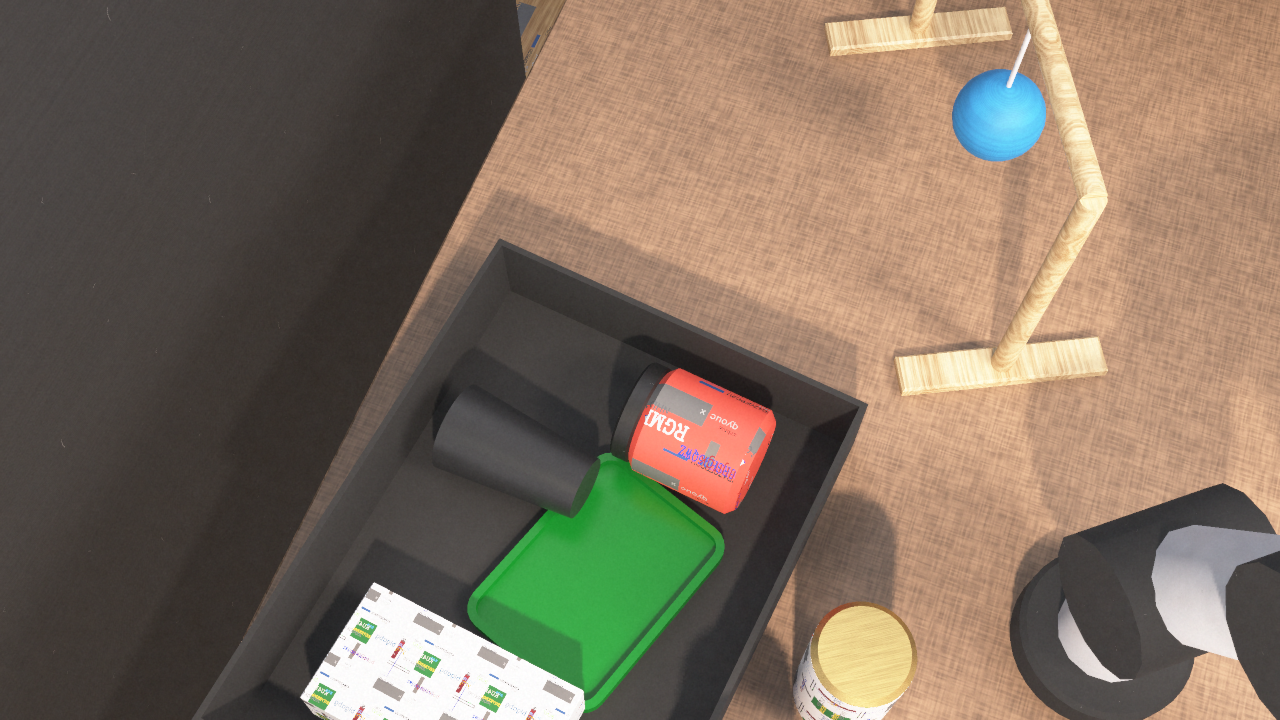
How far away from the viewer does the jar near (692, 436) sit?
~94 centimeters.

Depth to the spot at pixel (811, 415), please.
~101 centimeters.

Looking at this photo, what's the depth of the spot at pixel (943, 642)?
~96 centimeters.

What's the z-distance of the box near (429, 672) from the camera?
~90 centimeters.

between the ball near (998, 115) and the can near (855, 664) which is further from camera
The ball.

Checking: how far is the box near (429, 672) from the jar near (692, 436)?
~24 centimeters.

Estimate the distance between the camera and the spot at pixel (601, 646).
~95 centimeters.

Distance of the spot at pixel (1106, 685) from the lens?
~91 centimeters.

